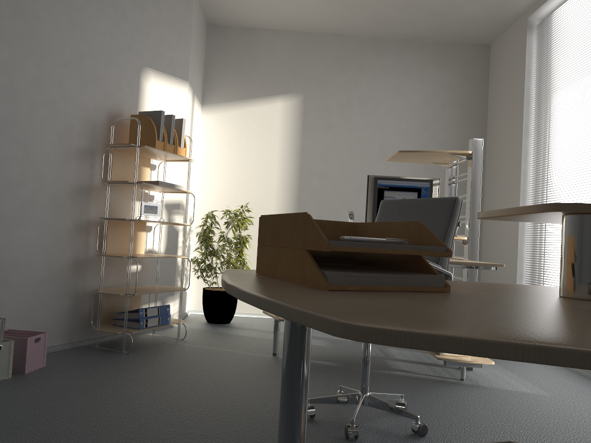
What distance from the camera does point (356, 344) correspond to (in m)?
4.08

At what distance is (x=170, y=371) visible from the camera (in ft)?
9.73

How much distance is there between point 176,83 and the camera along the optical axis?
434cm

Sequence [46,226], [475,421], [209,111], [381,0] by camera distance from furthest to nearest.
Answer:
1. [209,111]
2. [381,0]
3. [46,226]
4. [475,421]

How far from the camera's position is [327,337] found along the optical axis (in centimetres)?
431

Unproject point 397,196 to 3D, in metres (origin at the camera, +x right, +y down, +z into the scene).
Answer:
(0.74, -0.18, 3.70)

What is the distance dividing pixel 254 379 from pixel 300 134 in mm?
3035

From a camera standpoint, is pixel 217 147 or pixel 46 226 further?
pixel 217 147

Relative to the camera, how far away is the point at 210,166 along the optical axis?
527cm

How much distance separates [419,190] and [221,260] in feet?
6.80

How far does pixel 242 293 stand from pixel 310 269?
14 cm

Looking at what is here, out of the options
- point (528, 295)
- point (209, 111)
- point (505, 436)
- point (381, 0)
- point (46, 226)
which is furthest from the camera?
point (209, 111)

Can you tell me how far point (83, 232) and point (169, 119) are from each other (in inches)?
40.1

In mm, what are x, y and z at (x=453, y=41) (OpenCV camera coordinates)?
(1662, -1898, 5388)

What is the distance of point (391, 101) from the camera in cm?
537

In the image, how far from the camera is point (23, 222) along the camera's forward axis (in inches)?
121

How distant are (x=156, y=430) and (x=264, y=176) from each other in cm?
348

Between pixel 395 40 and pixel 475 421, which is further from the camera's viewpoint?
pixel 395 40

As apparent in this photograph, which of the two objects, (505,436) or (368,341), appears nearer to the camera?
(368,341)

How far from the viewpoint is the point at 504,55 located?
508 centimetres

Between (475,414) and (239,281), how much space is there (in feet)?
7.01

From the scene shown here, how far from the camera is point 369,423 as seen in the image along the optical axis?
2.30 m

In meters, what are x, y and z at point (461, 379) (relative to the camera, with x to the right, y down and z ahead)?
(1.02, 0.97, 3.15)
